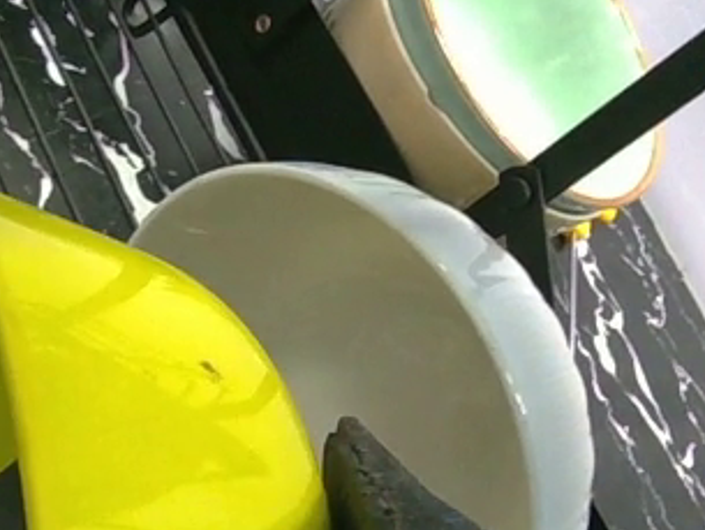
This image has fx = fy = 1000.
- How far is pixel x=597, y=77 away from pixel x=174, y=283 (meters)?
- Approx. 0.275 m.
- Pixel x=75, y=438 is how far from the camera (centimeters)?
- Approx. 8.8 cm.
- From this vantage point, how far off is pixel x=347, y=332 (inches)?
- Approx. 8.2 in.
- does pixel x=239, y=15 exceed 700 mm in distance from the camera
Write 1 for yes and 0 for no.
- 0
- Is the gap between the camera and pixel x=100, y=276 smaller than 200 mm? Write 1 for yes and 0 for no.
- 1
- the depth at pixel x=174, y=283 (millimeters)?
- Approx. 121 mm.
